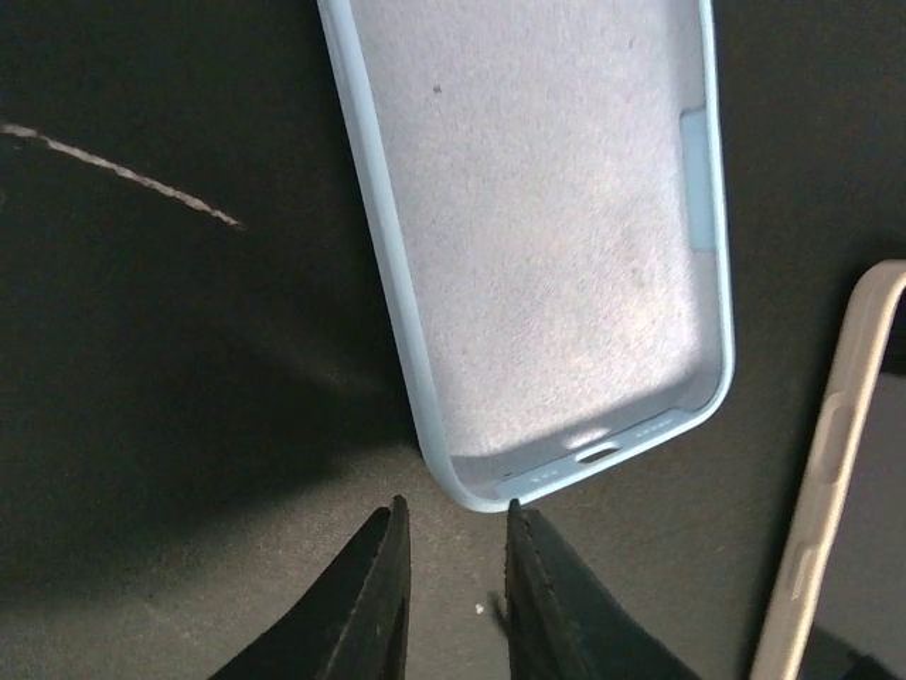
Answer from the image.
Input: Suppose a hand presses on the camera-view left side of the phone located at <835, 624> and shoves it sideways; will the phone located at <835, 624> go toward the gripper or away from the gripper?
Output: Away from the gripper
Input: Which half of a non-mirrored copy of this photo contains the phone located at <835, 624>, right or left?
Output: Right
